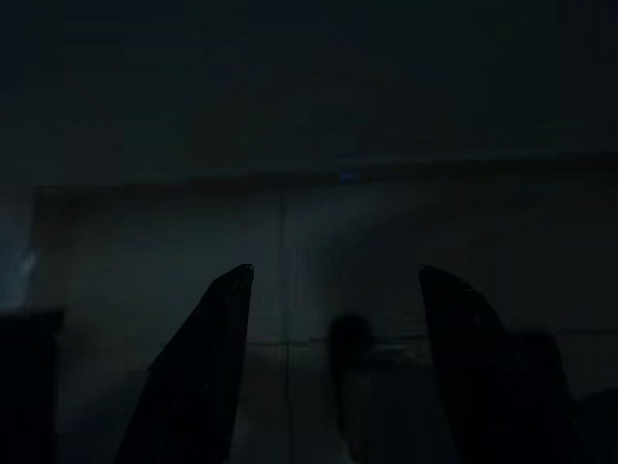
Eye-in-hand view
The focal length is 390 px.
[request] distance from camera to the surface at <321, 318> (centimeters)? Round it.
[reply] 62 centimeters.
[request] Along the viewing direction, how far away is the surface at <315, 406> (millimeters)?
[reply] 611 millimeters.
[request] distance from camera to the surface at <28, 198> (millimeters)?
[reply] 600 millimeters.
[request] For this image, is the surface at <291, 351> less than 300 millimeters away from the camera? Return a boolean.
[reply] False
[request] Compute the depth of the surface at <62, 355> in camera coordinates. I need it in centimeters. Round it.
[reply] 65 centimeters.
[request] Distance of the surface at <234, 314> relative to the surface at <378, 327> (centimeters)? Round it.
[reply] 56 centimeters.
